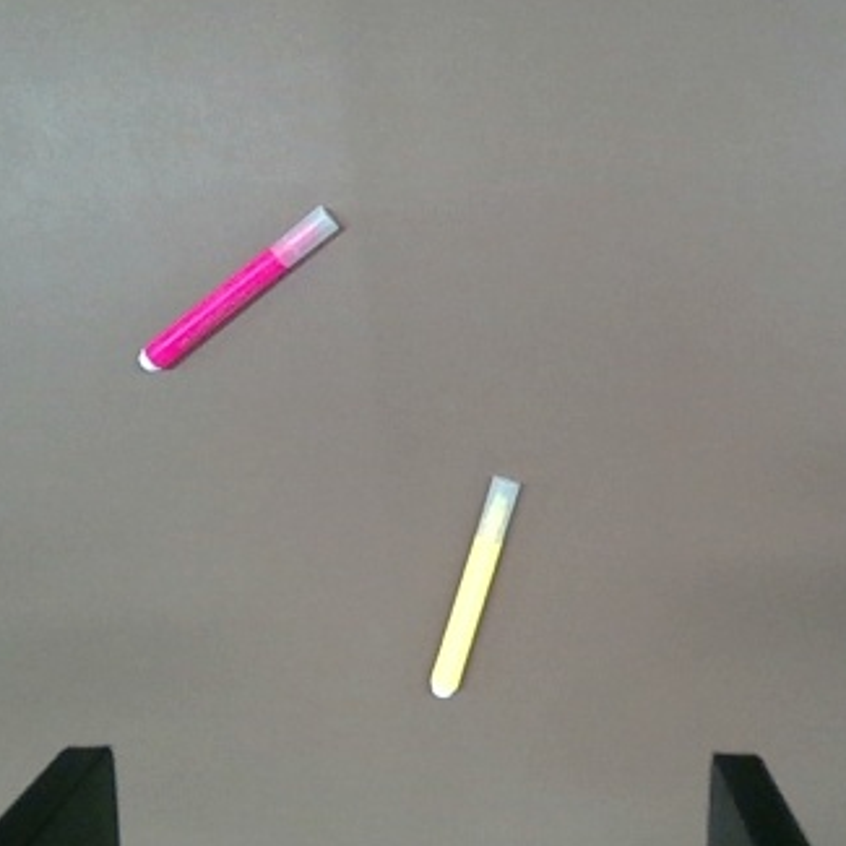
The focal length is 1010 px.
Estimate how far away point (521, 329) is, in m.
0.553
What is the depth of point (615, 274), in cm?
54.6
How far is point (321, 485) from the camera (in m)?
0.572
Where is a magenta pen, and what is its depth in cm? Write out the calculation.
Location: (318, 225)
Opposite edges: (144, 368), (328, 216)
Size in pixels = √((328 - 144)² + (368 - 216)²) = 239 px
Real size ≈ 13.3 cm
Depth = focal length × real size / size in pixels = 1010 × 13.3 / 239 = 56.2 cm
